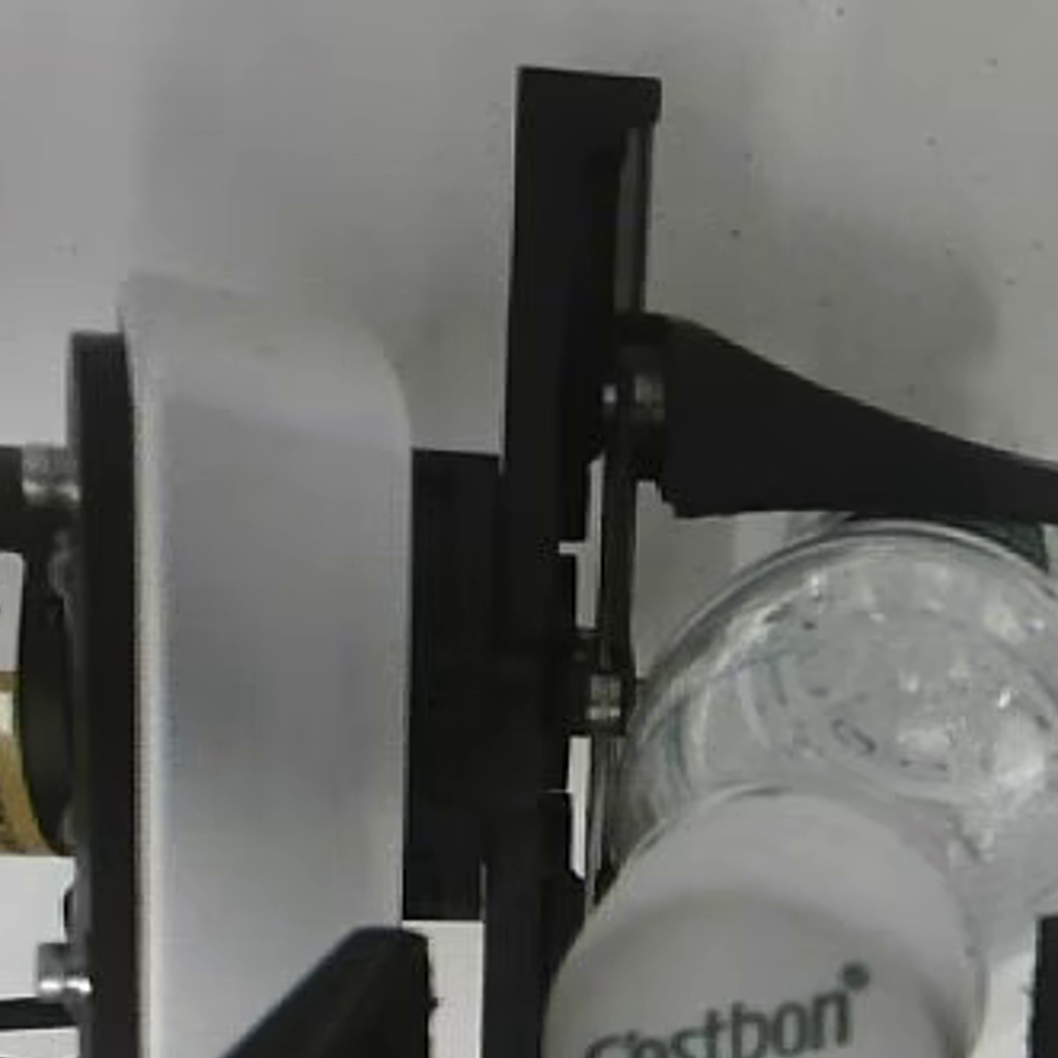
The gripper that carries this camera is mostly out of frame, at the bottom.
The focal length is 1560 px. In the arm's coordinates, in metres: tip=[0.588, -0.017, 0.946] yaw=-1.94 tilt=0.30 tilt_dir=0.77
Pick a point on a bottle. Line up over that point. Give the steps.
Bottle: at (902, 720)
Going straight down, the gripper lands at: (735, 1035)
Offset right in the image ≈ 0.006 m
Offset up in the image ≈ 0.011 m
Image right, in the arm's axes = (cos(yaw), sin(yaw)) = (cos(-1.94), sin(-1.94)) = (-0.361, -0.933)
Image up, in the arm's axes = (-sin(yaw), cos(yaw)) = (0.933, -0.361)
Move = offset right × image right + offset up × image up = 0.006 × (-0.361, -0.933) + 0.011 × (0.933, -0.361) = (0.008, -0.010) m
New position = tip + move = (0.588, -0.017) + (0.008, -0.010) = (0.596, -0.027) m
Distance to move = √(0.008² + (-0.010)²) = 0.013 m
Lined up to begin with (within 0.02 m)? 0.013 < 0.02, so yes
